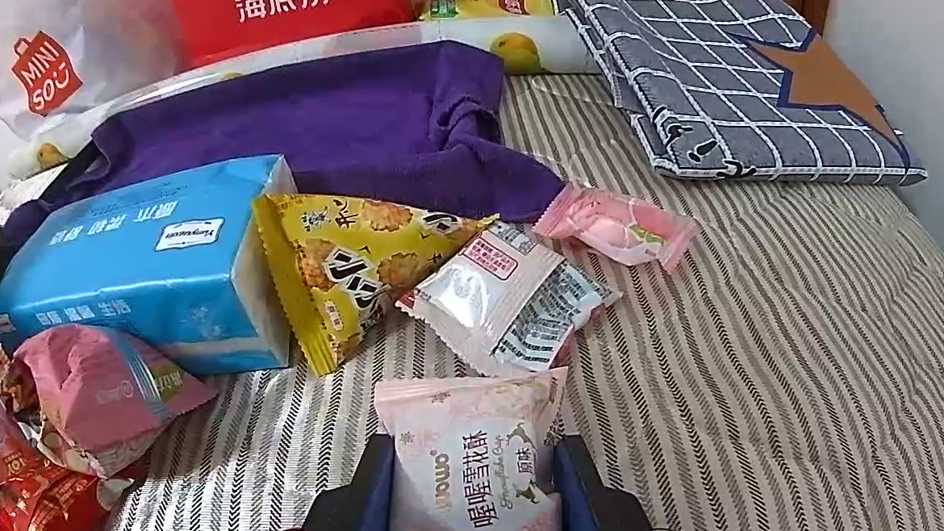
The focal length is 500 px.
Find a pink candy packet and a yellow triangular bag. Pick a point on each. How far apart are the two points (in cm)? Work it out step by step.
Pink candy packet: pixel (611, 227), depth: about 21.1 cm
Yellow triangular bag: pixel (363, 263), depth: about 17.7 cm
Gap in the image plane: about 10.3 cm
Depth gap = 21.1 - 17.7 = 3.4 cm
Straight-line distance = sqrt(gap in the image plane^2 + depth gap^2) = sqrt(10.3^2 + 3.4^2) = 10.8 cm
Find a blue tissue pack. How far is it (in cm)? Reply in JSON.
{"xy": [153, 263], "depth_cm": 15.3}
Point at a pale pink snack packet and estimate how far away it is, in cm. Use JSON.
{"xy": [480, 513], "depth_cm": 9.6}
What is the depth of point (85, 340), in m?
0.135
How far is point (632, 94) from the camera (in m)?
0.294
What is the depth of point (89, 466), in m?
0.136
